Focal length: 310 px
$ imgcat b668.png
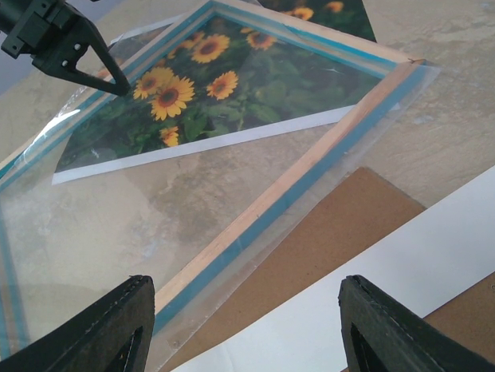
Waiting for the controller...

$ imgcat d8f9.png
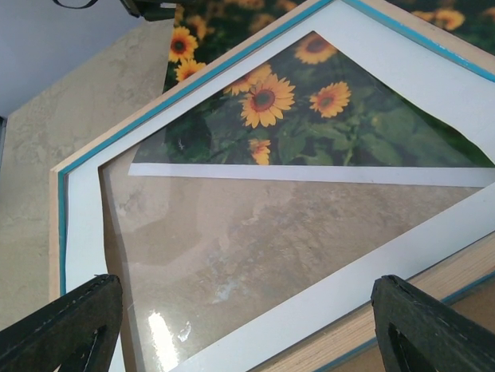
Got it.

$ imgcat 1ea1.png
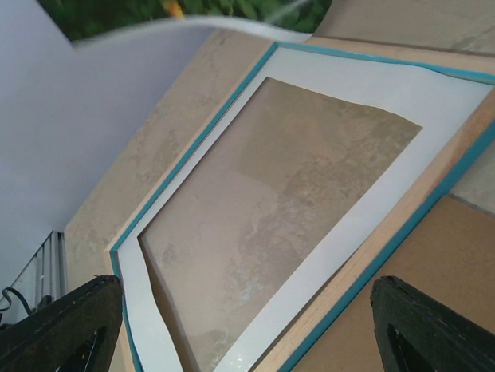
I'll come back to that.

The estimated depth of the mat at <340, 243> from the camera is twenty-six centimetres.
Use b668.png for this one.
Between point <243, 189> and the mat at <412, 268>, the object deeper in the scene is point <243, 189>.
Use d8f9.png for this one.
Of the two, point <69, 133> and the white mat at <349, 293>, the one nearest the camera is the white mat at <349, 293>.
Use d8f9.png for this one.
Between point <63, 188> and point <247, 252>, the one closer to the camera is point <247, 252>.
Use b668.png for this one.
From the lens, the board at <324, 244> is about twenty-three centimetres away.
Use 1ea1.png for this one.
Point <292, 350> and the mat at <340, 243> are nine centimetres apart.
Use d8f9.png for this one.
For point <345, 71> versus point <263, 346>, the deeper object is point <345, 71>.
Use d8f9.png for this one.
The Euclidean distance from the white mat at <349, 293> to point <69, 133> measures forty-five centimetres.
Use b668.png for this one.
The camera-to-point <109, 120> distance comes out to forty-one centimetres.
